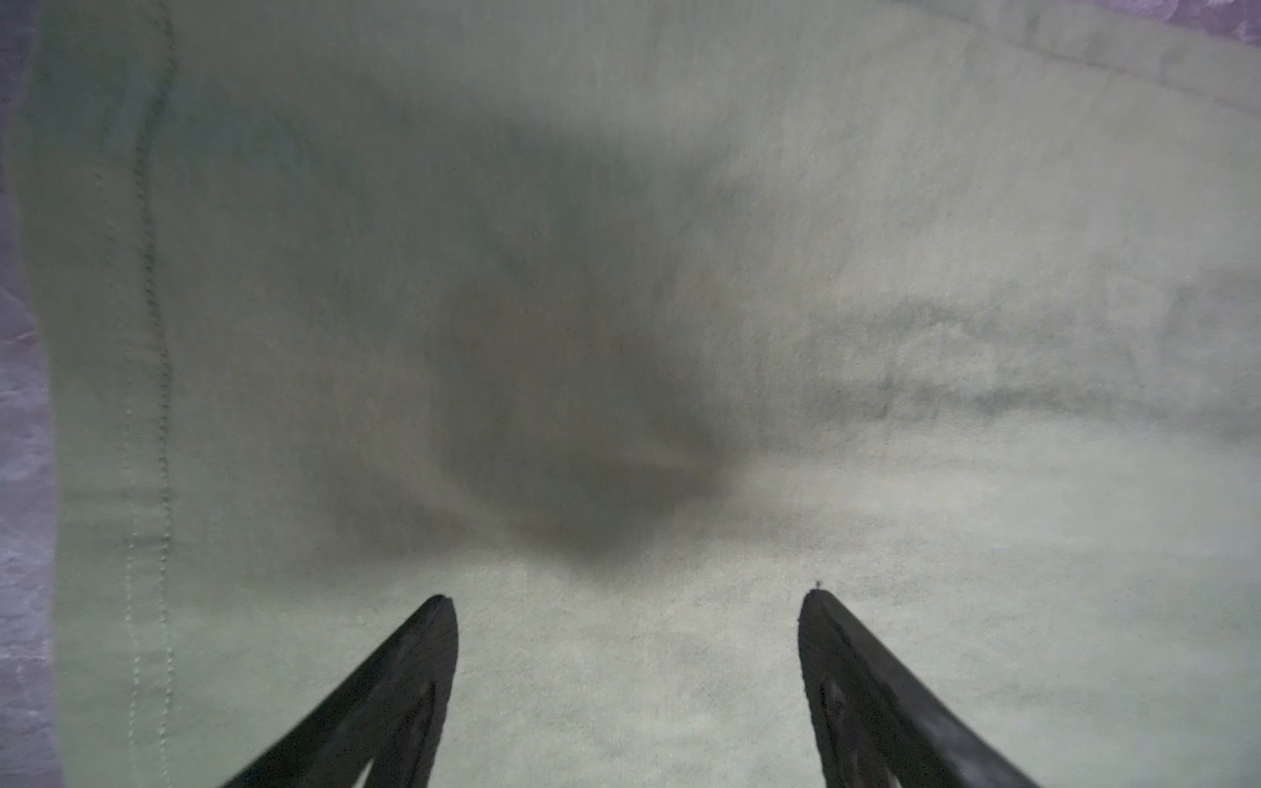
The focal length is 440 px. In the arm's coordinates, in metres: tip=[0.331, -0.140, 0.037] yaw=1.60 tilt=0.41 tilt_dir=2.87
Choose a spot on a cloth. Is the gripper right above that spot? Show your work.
Cloth: at (601, 318)
Spot straight below the gripper: (612, 567)
Gap right in the image ≈ -0.003 m
Gap up in the image ≈ 0.064 m
Image right, in the arm's axes = (cos(yaw), sin(yaw)) = (cos(1.60), sin(1.60)) = (-0.029, 1.000)
Image up, in the arm's axes = (-sin(yaw), cos(yaw)) = (-1.000, -0.029)
Move = gap right * image right + gap up * image up = -0.003 * (-0.029, 1.000) + 0.064 * (-1.000, -0.029) = (-0.064, -0.005) m
New position = tip + move = (0.331, -0.140) + (-0.064, -0.005) = (0.267, -0.145) m
Length of the move = sqrt((-0.064)^2 + (-0.005)^2) = 0.064 m
Lined up (within 0.02 m)? 0.064 >= 0.02, so no
